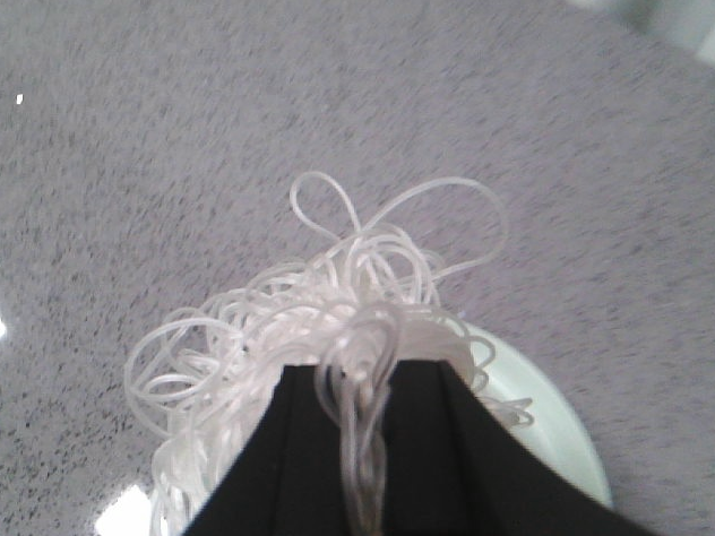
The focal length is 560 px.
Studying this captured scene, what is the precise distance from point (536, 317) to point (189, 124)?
26.9 centimetres

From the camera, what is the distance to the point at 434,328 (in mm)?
155

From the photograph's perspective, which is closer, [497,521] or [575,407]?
[497,521]

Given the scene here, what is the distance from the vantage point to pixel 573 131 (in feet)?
1.272

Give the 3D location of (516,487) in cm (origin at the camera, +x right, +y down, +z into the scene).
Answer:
(2.3, 3.2, 8.2)

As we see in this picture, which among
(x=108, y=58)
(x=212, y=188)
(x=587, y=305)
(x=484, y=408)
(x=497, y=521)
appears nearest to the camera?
(x=497, y=521)

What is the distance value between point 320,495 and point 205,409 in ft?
0.406

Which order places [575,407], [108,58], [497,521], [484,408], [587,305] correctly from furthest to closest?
[108,58], [587,305], [575,407], [484,408], [497,521]

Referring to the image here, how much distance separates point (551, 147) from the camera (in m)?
0.381

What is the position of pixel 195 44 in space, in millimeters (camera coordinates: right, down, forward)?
(-129, -177, 440)

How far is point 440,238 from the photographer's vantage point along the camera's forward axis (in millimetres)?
345

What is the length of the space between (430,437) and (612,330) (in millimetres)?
251

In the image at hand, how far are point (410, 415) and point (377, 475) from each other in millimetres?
16

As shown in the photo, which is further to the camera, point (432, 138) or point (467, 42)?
point (467, 42)

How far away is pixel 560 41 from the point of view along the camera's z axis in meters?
0.437

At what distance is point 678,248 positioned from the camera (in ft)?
1.115

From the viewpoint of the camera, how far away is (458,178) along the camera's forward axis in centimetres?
36.9

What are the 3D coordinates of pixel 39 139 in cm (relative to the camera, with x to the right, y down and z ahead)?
(-22.4, -9.0, 39.1)

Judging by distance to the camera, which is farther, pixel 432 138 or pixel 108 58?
pixel 108 58

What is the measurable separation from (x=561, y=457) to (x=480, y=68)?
0.286 m

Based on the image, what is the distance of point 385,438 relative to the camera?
0.105 metres

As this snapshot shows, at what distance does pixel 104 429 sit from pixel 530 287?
0.245 metres

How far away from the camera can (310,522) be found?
78 millimetres
